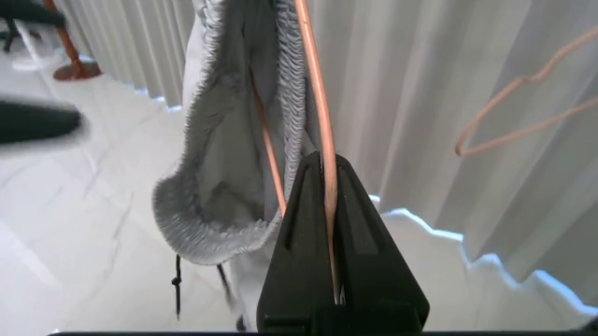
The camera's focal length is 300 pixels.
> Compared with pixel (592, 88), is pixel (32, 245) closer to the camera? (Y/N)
N.
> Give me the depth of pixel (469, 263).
About 1.25 meters.
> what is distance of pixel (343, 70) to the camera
About 1.26 meters.
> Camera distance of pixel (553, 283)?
About 1.16 meters.
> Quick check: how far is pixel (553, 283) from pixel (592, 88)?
About 0.79 meters.
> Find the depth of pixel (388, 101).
About 1.21 meters.
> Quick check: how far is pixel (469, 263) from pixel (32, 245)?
About 1.84 meters.
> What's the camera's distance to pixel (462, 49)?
About 0.97 meters.
